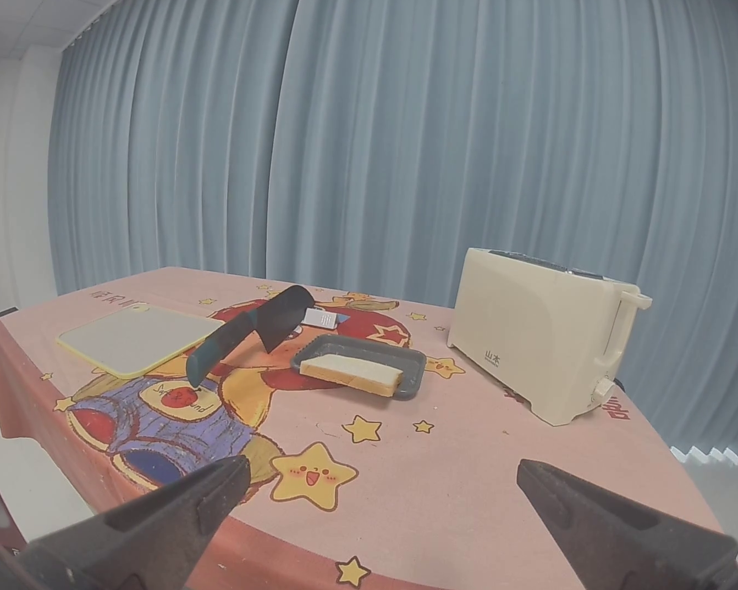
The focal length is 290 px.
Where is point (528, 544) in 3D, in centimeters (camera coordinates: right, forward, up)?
(10.7, 13.3, -16.9)

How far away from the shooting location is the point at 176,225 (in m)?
1.44

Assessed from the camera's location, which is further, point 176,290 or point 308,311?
point 176,290

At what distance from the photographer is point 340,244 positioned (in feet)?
4.06

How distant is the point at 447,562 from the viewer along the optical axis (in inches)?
5.02

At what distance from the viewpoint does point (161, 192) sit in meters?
1.44

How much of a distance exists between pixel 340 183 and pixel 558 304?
1079mm

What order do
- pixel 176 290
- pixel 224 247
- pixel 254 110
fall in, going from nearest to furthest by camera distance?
pixel 176 290
pixel 254 110
pixel 224 247

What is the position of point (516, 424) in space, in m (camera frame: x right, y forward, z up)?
(0.156, 0.260, -0.136)

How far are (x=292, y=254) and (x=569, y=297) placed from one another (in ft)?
3.90

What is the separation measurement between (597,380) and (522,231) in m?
0.88

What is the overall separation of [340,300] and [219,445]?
446 mm

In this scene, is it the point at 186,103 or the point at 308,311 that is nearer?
the point at 308,311

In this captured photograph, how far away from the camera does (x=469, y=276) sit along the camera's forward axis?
39.0cm

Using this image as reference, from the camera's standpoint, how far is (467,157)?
98.0 cm

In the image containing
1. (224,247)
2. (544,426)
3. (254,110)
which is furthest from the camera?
(224,247)

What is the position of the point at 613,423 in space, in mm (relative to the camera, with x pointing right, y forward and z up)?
(299, 255, -152)

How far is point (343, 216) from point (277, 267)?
1.258ft

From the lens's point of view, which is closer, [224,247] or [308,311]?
[308,311]

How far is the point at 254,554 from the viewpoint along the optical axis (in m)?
0.13

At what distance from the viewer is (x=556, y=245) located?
969mm

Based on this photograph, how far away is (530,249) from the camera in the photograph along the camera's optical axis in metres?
1.00

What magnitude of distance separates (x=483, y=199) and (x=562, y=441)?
0.96 meters
